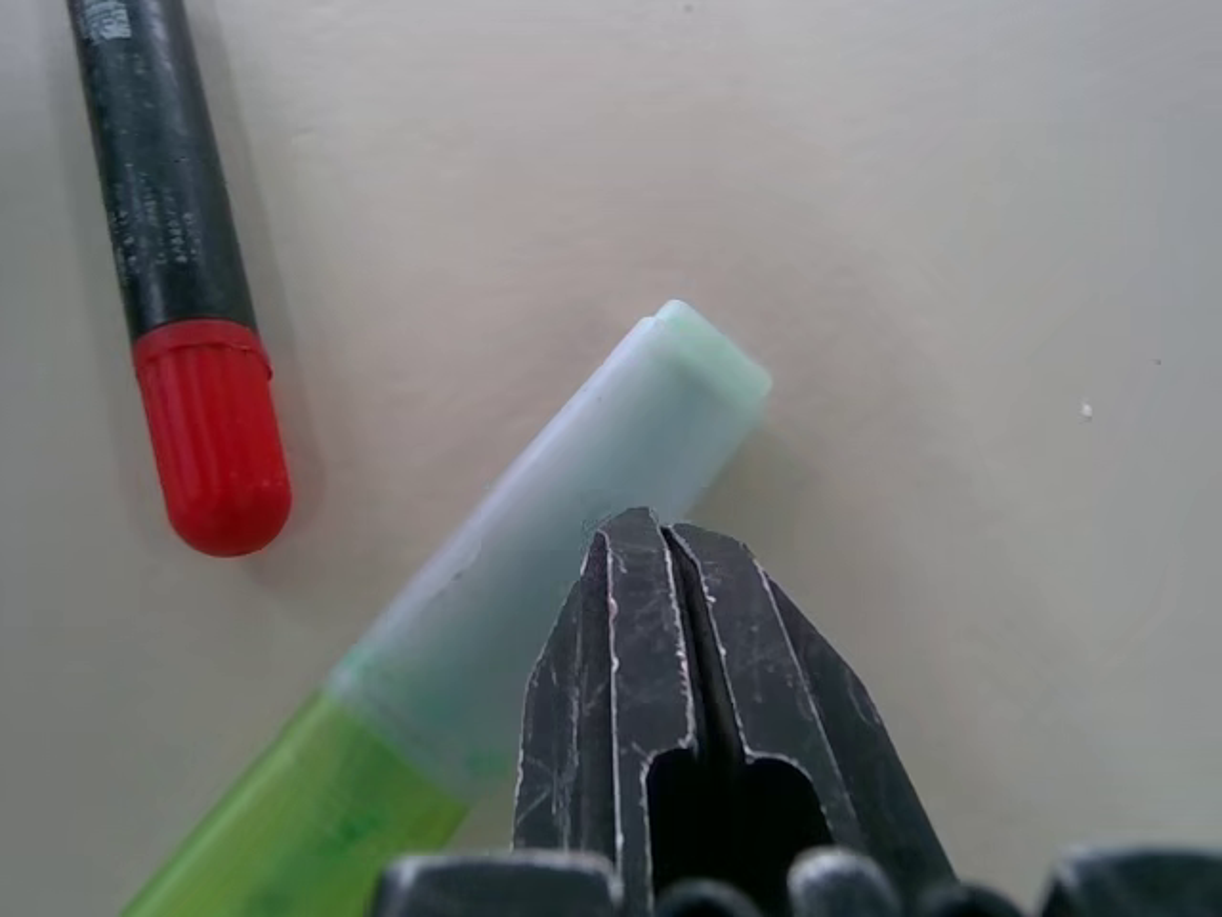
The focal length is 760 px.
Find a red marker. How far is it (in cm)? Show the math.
Position in the image: (201, 362)
Edges: (121, 285), (240, 259)
Apparent span = sqrt((240 - 121)^2 + (285 - 259)^2) = 122 px
Actual span: about 1.8 cm
Depth = focal length * actual span / apparent span = 760 * 1.8 / 122 = 11.2 cm
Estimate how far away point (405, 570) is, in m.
0.122
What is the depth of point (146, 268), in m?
0.119
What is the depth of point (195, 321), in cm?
11.6
